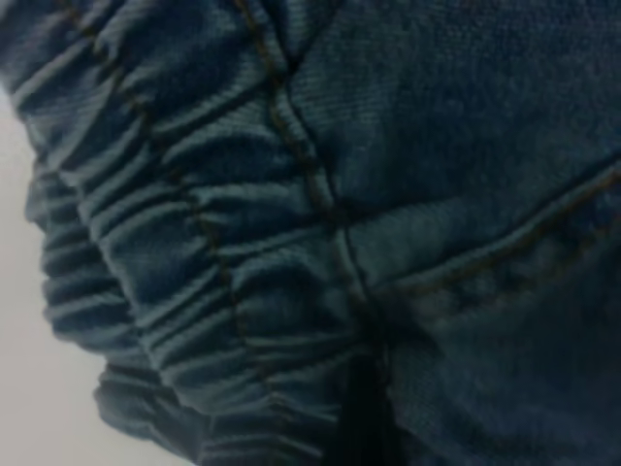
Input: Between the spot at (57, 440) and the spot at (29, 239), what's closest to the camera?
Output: spot at (29, 239)
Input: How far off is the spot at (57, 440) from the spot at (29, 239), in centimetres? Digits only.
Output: 7.8
